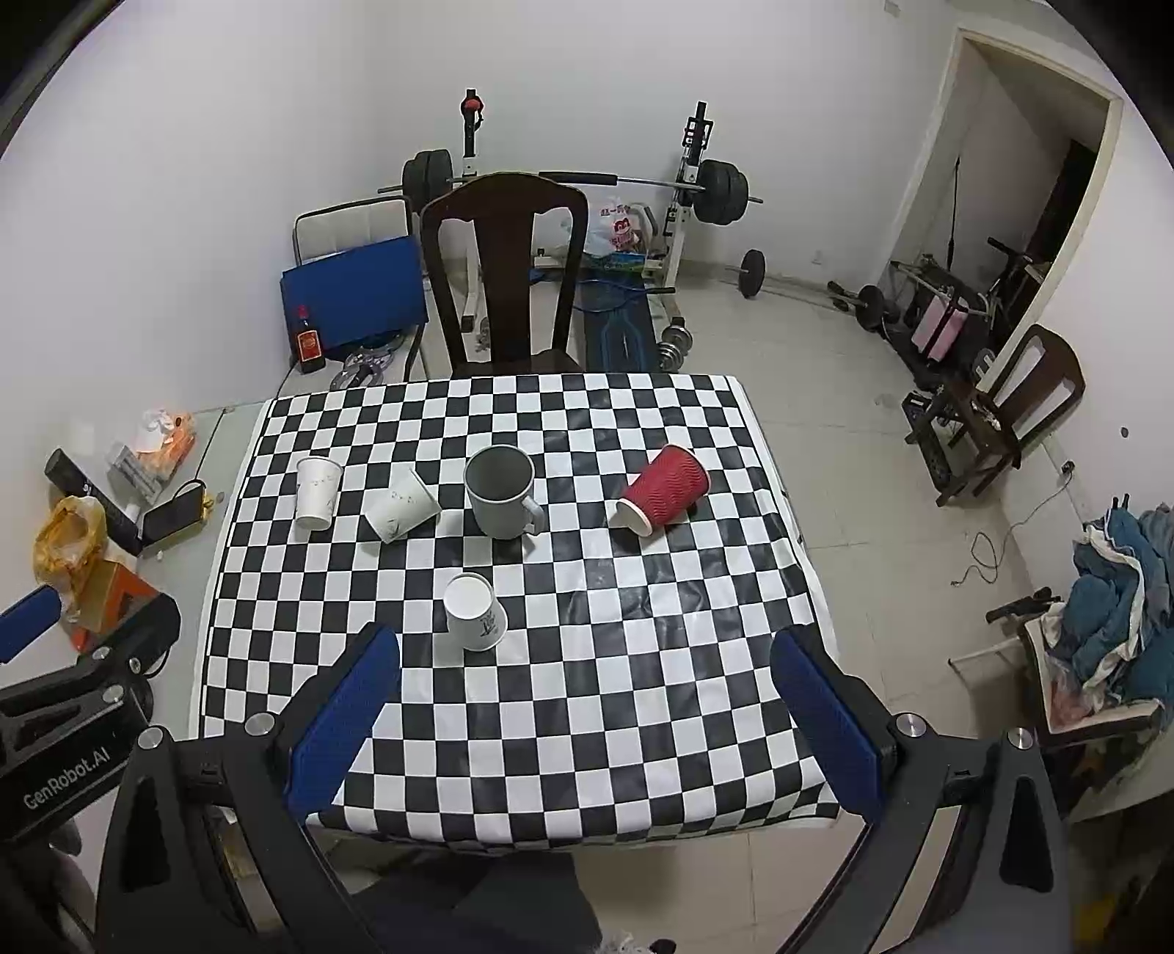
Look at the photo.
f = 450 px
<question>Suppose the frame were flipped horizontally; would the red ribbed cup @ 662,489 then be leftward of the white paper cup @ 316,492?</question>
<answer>Yes</answer>
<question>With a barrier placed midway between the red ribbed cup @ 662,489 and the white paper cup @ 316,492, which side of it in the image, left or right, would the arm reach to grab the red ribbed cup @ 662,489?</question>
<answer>Right</answer>
